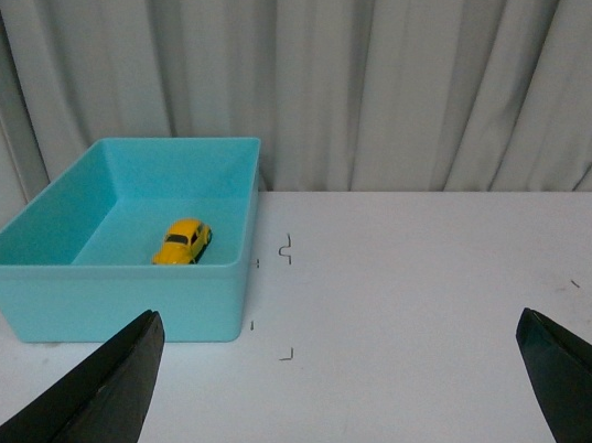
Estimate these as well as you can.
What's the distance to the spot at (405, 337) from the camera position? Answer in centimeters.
About 44.4 centimeters
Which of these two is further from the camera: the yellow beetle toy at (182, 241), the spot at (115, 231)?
The spot at (115, 231)
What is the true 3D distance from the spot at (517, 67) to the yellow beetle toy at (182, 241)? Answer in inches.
About 18.8 inches
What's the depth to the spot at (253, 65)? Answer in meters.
About 0.564 meters
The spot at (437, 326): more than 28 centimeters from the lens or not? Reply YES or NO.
YES
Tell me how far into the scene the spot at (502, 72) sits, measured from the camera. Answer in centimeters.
About 56.5 centimeters
